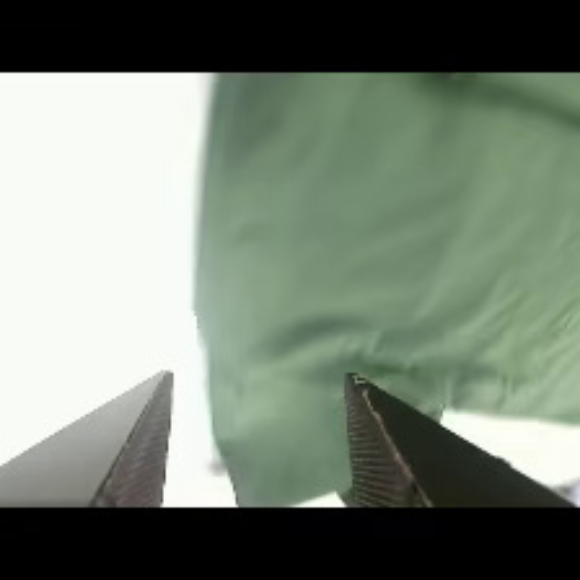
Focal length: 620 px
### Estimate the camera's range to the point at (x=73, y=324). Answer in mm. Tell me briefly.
237mm from the camera.

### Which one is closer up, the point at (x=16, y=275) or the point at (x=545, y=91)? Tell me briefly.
The point at (x=16, y=275), by the look of it.

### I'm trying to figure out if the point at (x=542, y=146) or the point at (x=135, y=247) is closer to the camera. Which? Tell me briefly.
I'd say the point at (x=135, y=247).

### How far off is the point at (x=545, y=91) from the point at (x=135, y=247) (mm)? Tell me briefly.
Roughly 196mm.

